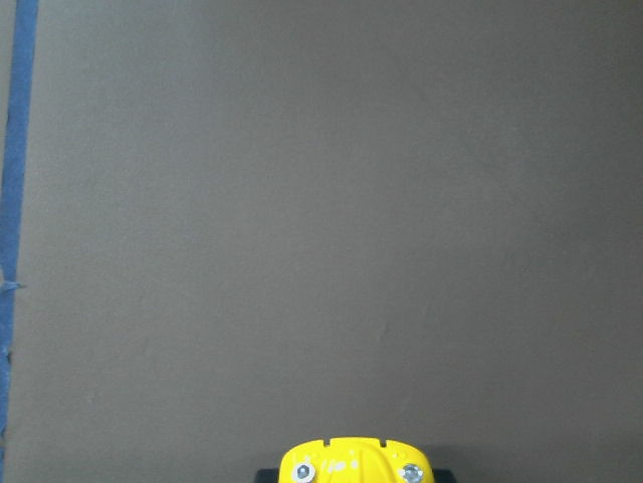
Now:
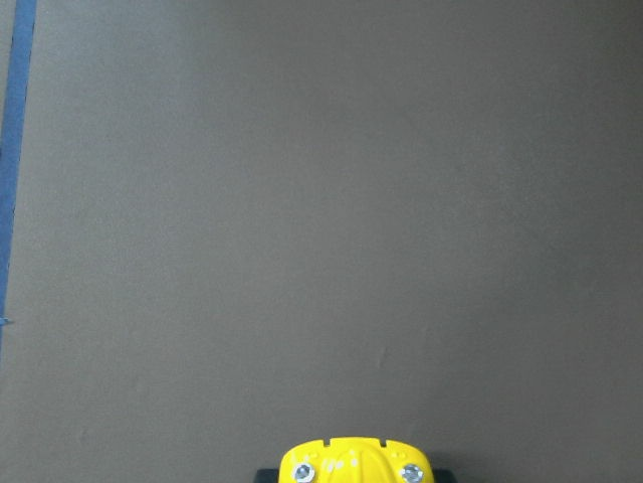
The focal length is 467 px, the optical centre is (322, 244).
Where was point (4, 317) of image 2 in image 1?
[16, 281]
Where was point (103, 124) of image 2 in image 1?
[112, 88]
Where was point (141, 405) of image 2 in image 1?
[150, 369]
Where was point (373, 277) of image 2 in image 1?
[378, 254]
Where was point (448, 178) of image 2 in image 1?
[458, 158]
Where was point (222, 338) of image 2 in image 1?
[229, 309]
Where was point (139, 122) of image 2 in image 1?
[148, 88]
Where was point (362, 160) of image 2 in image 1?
[372, 136]
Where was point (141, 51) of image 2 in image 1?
[150, 13]
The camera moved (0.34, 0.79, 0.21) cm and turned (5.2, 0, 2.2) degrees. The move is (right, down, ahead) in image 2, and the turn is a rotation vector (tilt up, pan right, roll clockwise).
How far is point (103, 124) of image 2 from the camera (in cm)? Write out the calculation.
Match in image 1: (112, 88)
Lens distortion: small
Corrected for the turn = (112, 88) rotated by (-5.2, 0, -2.2) degrees = (112, 142)
Parallax in y = 142 - 124 = 18 px
Pixels from centre = 142 - 244 = -102 px
Depth = (focal length × move down - pixels from centre × move ahead) / parallax = (467 × 0.79 - (-102) × 0.21) / 18 = (368.93 - (-21.42)) / 18 = 390.35 / 18 = 21.7 cm
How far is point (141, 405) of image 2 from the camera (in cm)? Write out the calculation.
Match in image 1: (150, 369)
Lens distortion: small
Corrected for the turn = (150, 369) rotated by (-5.2, 0, -2.2) degrees = (151, 422)
Parallax in y = 422 - 405 = 17 px
Pixels from centre = 422 - 244 = 178 px
Depth = (focal length × move down - pixels from centre × move ahead) / parallax = (467 × 0.79 - 178 × 0.21) / 17 = (368.93 - 37.38) / 17 = 331.55 / 17 = 19.5 cm
